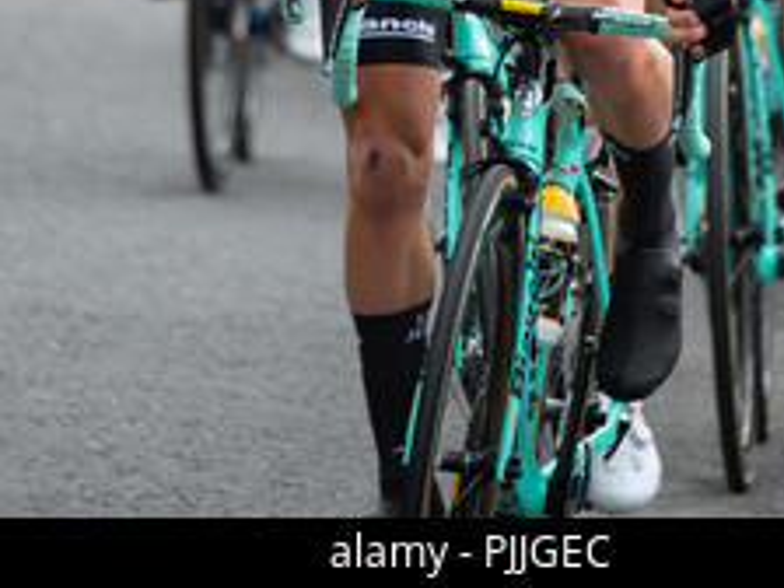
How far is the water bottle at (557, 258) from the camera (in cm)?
1104.7
